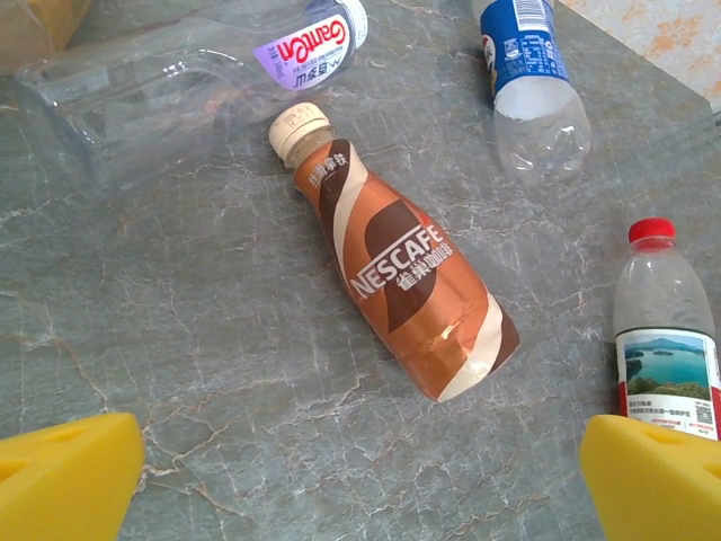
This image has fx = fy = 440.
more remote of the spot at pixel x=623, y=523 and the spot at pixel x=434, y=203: The spot at pixel x=434, y=203.
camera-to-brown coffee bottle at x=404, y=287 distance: 20.1 centimeters.
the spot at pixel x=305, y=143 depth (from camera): 22.3 centimeters.
